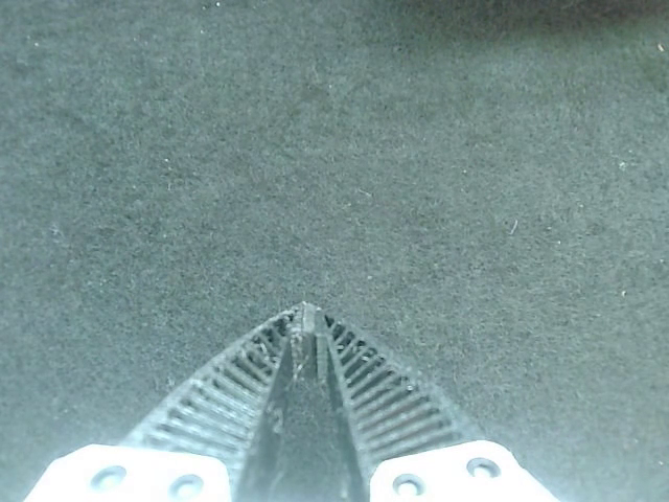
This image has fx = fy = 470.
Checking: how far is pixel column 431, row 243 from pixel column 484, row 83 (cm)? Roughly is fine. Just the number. 5
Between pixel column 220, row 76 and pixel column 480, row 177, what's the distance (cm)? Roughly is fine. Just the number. 9
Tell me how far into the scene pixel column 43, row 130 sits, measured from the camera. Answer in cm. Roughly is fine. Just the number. 16
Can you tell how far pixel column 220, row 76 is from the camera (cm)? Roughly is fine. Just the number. 16
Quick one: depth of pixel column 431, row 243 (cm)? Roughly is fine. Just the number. 14
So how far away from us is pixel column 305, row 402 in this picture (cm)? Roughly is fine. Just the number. 13
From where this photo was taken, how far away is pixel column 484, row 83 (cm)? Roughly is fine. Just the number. 15
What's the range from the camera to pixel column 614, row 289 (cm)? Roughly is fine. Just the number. 14
